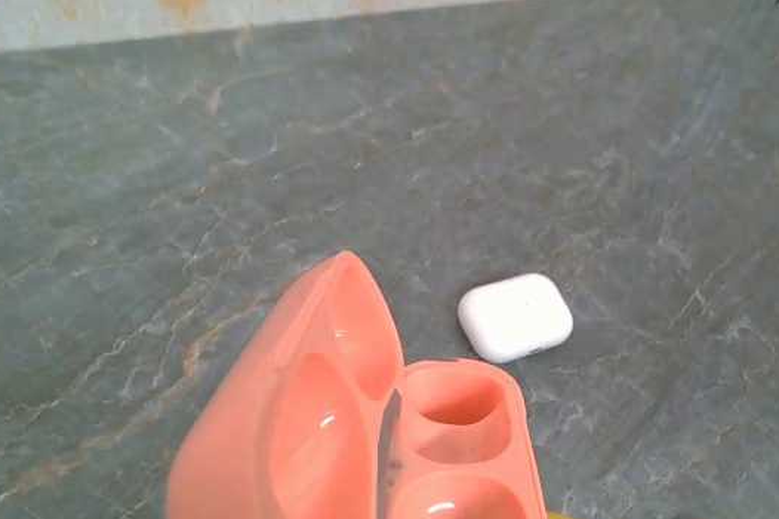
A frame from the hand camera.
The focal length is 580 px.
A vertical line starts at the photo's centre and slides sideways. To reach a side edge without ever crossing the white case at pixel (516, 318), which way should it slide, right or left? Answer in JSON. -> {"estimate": "left"}
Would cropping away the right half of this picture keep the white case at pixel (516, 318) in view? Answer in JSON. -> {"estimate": "no"}
